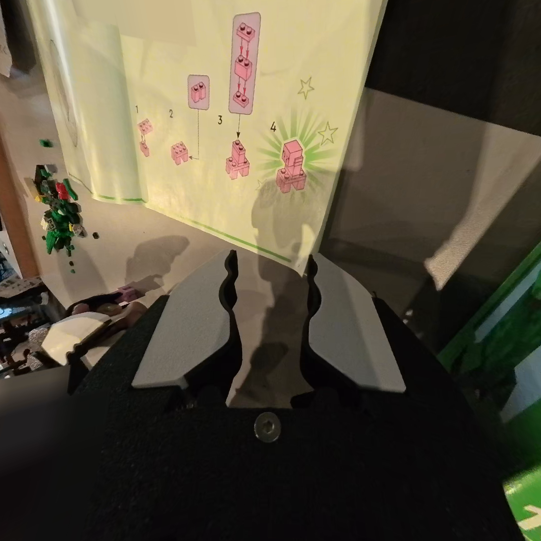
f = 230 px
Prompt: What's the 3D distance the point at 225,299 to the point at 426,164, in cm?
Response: approximately 11.1 cm

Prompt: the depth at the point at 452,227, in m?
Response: approximately 0.108 m

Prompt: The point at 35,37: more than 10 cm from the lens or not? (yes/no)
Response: yes

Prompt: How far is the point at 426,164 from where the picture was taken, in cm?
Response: approximately 10.6 cm

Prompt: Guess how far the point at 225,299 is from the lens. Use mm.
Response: approximately 94 mm

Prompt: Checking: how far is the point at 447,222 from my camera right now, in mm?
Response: approximately 109 mm

